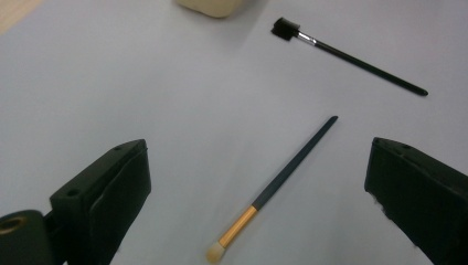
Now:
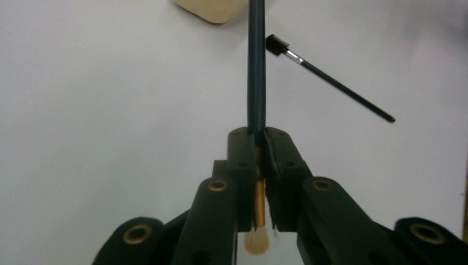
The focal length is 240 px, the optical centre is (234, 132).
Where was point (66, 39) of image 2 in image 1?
[83, 59]
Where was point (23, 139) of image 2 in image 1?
[61, 161]
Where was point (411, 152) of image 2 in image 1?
[447, 128]
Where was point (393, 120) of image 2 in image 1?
[425, 94]
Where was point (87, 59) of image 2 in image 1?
[103, 76]
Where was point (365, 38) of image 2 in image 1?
[388, 0]
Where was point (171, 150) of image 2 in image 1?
[190, 156]
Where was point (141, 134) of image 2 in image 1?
[161, 143]
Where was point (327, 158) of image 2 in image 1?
[348, 145]
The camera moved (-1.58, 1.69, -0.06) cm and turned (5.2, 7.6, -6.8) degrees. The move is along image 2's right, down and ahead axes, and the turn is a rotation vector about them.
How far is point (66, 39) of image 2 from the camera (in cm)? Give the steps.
Match in image 1: (83, 59)
Lens distortion: small
Corrected for the turn = (83, 59) rotated by (-5.2, -7.6, 6.8) degrees = (49, 56)
Shift in x = 49 - 66 = -17 px
Pixels from centre = 49 - 234 = -185 px
Depth = (focal length · move right - pixels from centre · move ahead) / shift = (240 · (-1.58) - (-185) · (-0.06)) / (-17) = (-379.2 - 11.1) / (-17) = -390.3 / (-17) = 23.0 cm
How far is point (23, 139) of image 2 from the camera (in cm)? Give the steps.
Match in image 1: (61, 161)
Lens distortion: small
Corrected for the turn = (61, 161) rotated by (-5.2, -7.6, 6.8) degrees = (1, 163)
Shift in y = 163 - 139 = 24 px
Pixels from centre = 163 - 132 = 31 px
Depth = (focal length · move down - pixels from centre · move ahead) / shift = (240 · 1.69 - 31 · (-0.06)) / 24 = (405.6 - (-1.86)) / 24 = 407.46 / 24 = 17.0 cm
